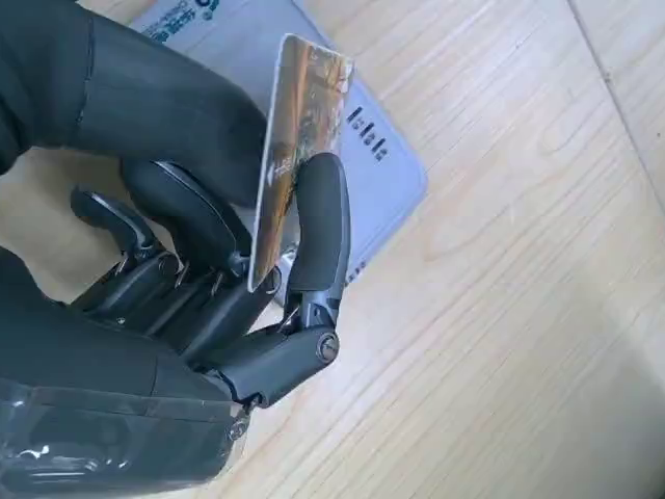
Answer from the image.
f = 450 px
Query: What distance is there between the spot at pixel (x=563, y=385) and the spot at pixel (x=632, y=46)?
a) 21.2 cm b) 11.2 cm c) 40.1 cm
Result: a
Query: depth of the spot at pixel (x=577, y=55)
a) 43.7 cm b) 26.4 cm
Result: b
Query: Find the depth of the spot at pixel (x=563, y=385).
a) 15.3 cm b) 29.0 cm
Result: b
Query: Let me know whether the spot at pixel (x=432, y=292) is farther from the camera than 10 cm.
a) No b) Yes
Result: b
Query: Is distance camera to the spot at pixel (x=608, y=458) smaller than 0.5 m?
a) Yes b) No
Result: a
